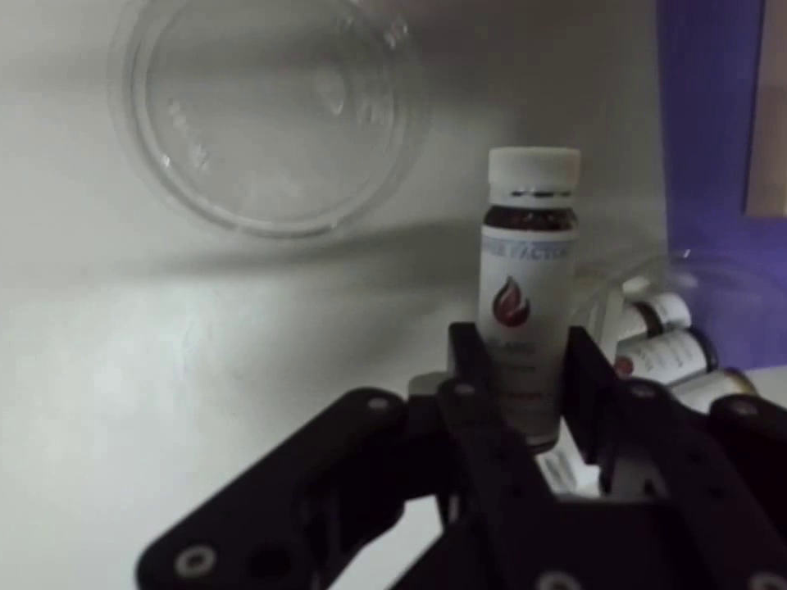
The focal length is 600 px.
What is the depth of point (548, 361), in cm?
15.2
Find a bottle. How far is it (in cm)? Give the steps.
Position in the image: (534, 173)
Endpoints: (479, 295), (570, 301)
Size in the image = sqrt((570 - 479)^2 + (301 - 295)^2) = 91 px
Actual size ≈ 2.3 cm
Distance = focal length * actual size / size in the image = 600 * 2.3 / 91 = 15.2 cm
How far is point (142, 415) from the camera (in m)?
0.252
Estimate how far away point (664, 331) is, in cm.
25.8
